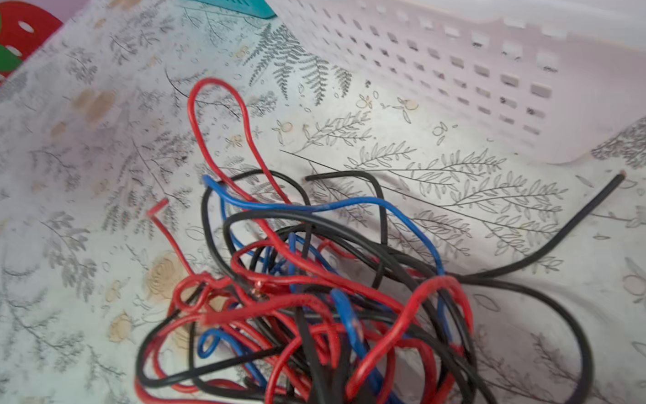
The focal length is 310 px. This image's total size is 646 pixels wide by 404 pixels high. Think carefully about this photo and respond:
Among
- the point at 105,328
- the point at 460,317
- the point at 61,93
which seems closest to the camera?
the point at 460,317

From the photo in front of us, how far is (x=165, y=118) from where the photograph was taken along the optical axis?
0.281 meters

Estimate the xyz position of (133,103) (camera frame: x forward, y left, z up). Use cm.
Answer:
(31.0, 18.1, 8.8)

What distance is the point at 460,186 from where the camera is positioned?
15.9 cm

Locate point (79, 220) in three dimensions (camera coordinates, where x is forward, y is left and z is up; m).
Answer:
(0.261, 0.196, -0.015)

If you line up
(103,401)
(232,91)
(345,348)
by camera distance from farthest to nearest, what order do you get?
1. (232,91)
2. (103,401)
3. (345,348)

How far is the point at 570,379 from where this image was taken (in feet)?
0.362

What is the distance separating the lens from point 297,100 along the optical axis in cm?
23.2

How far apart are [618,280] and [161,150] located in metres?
0.300

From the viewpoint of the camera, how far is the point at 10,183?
1.066 feet

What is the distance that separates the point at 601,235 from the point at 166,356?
0.227 meters

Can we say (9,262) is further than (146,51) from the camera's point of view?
No

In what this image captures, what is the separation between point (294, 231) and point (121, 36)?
37.7 centimetres

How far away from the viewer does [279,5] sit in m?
0.190

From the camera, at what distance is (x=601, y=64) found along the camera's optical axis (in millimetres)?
73

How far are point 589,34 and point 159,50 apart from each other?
1.240 ft

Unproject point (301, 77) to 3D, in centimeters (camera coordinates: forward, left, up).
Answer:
(24.1, 1.6, 9.0)

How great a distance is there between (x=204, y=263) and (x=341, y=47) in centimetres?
14.8

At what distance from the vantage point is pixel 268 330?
0.137 m

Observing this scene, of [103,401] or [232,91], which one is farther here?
[232,91]

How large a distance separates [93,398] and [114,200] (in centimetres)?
13.4

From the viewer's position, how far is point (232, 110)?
25.3 centimetres

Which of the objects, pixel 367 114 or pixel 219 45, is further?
pixel 219 45
